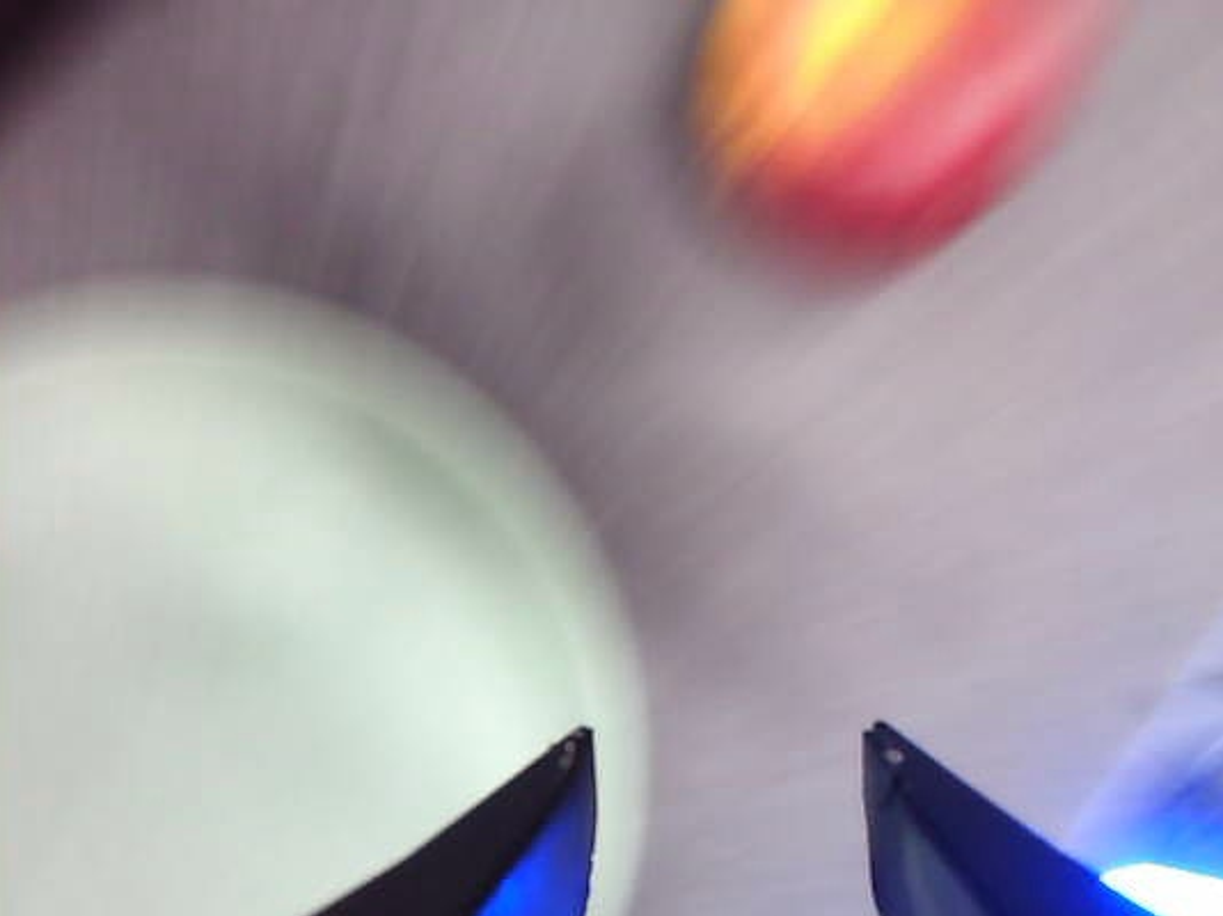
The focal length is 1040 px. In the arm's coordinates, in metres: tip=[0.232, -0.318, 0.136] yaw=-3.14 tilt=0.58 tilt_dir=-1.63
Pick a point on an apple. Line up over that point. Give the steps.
Apple: at (887, 117)
Where the gripper would land: (712, 775)
Gap right in the image ≈ 0.035 m
Gap up in the image ≈ 0.132 m
Image right, in the arm's axes = (cos(yaw), sin(yaw)) = (cos(-3.14), sin(-3.14)) = (-1.000, -0.002)
Image up, in the arm's axes = (-sin(yaw), cos(yaw)) = (0.002, -1.000)
Move = gap right * image right + gap up * image up = 0.035 * (-1.000, -0.002) + 0.132 * (0.002, -1.000) = (-0.035, -0.132) m
Goal = tip + move = (0.232, -0.318) + (-0.035, -0.132) = (0.197, -0.450) m
Distance to move = sqrt((-0.035)^2 + (-0.132)^2) = 0.137 m
Lined up already (within 0.02 m)? 0.137 >= 0.02, so no
